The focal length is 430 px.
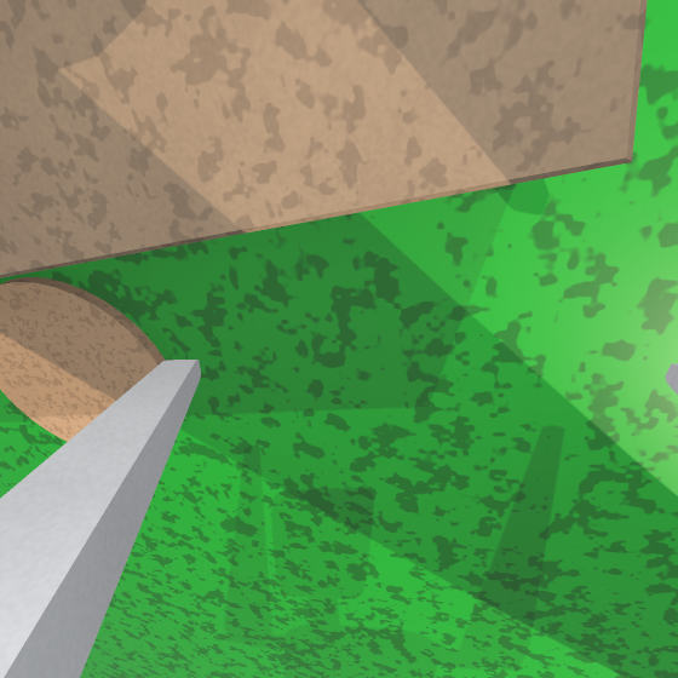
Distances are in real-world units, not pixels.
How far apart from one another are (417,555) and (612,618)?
0.282ft

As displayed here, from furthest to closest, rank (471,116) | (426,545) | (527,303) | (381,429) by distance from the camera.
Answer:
(426,545) → (381,429) → (527,303) → (471,116)

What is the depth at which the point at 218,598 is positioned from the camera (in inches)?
10.16

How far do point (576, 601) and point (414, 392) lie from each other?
128mm

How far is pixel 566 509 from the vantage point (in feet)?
0.51

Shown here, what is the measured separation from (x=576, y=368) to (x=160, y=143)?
0.12 m

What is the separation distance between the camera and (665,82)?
0.09 metres

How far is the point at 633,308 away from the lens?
0.11 m

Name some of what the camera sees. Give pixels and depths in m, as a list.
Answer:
- coaster (67, 354): 0.162 m

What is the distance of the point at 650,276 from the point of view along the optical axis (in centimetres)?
10.6

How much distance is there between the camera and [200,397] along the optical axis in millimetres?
165

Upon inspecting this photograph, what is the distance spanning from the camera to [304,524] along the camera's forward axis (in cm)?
19.6

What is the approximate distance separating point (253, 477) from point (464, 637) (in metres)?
0.14

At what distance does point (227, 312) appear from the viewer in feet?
0.46

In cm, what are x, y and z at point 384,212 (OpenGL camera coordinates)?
(1.2, 3.3, -11.2)

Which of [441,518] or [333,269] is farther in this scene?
[441,518]

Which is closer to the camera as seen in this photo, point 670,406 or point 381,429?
point 670,406

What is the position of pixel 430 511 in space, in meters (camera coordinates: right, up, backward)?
(0.037, -0.069, -0.172)
